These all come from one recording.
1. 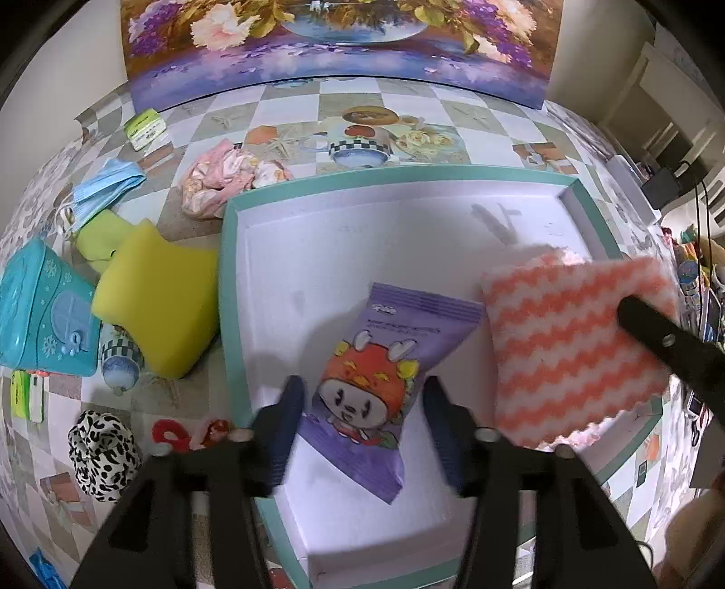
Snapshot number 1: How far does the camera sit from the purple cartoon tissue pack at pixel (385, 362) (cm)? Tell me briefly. About 10.7 cm from the camera.
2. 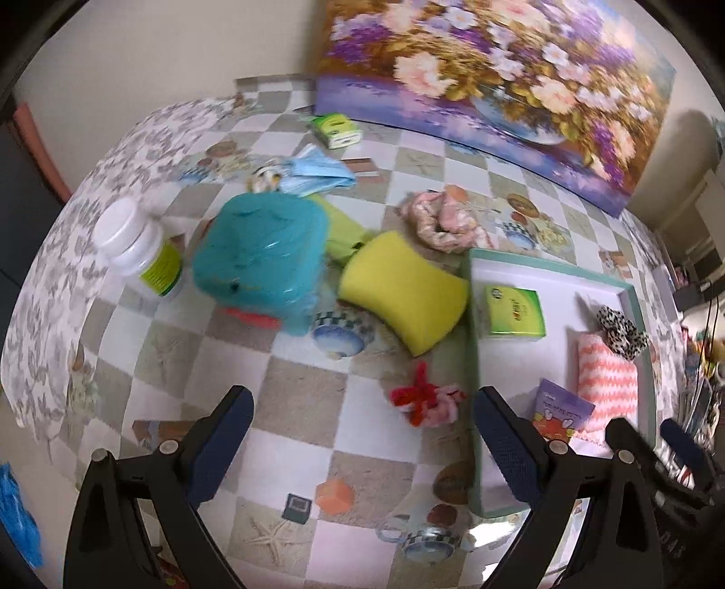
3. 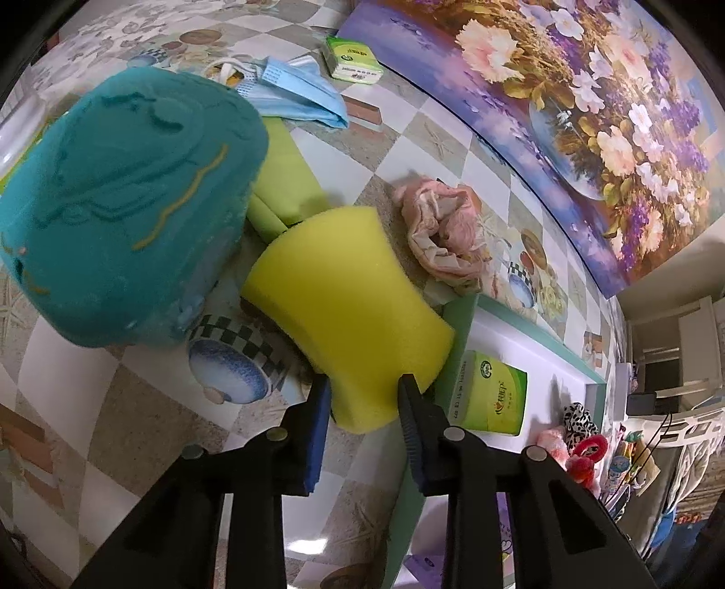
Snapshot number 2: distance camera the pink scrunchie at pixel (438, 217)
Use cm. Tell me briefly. Approximately 25.8 cm.
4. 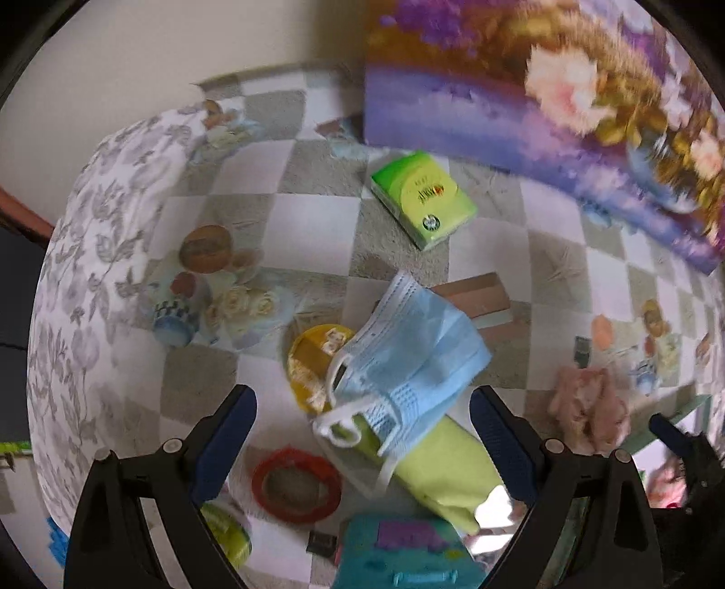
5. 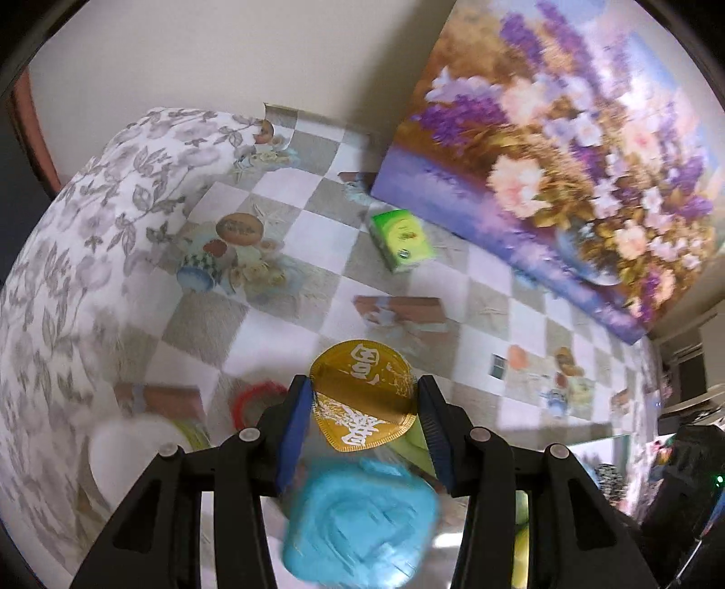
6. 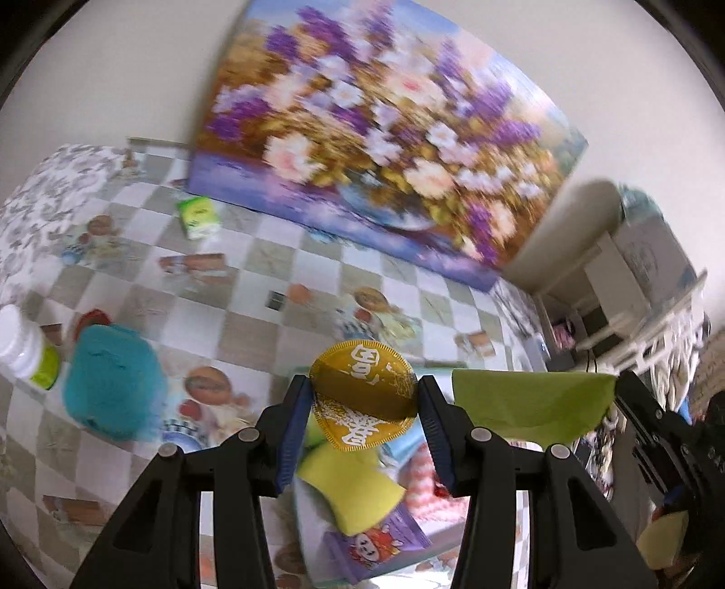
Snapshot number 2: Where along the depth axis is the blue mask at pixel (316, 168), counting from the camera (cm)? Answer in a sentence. The camera is 25.3 cm from the blue mask at pixel (316, 168).
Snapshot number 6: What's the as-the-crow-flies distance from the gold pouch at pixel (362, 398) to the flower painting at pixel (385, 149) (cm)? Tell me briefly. Around 35.2 cm, point to point.
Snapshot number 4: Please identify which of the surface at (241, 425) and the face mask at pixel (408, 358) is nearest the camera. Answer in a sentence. That would be the surface at (241, 425).
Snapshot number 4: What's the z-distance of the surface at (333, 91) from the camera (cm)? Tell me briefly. Close to 19.4 cm.
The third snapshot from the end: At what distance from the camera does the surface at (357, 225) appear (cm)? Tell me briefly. 18.8 cm.
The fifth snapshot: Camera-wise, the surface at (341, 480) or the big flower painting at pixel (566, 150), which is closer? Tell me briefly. The surface at (341, 480), I think.
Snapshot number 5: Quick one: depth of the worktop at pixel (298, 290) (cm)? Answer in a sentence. Its depth is about 24.8 cm.
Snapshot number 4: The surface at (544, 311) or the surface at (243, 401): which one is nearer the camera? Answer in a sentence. It looks like the surface at (243, 401) is nearer.
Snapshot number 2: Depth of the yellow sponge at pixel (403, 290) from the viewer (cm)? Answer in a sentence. It's roughly 21.3 cm from the lens.
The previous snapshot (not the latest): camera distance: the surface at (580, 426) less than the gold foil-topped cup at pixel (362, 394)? no
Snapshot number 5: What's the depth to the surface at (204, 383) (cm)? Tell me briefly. Looks like 19.6 cm.
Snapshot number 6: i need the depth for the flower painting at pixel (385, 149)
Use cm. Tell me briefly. Around 34.3 cm.
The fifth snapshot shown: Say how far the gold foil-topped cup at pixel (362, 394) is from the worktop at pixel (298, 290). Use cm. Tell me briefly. Somewhere around 15.6 cm.
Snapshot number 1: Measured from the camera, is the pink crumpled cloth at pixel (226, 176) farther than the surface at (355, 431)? yes
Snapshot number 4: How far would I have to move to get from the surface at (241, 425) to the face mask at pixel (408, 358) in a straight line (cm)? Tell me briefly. About 8.3 cm, straight-line.
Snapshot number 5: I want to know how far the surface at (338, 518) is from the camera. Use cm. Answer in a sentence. I'd say 11.2 cm.
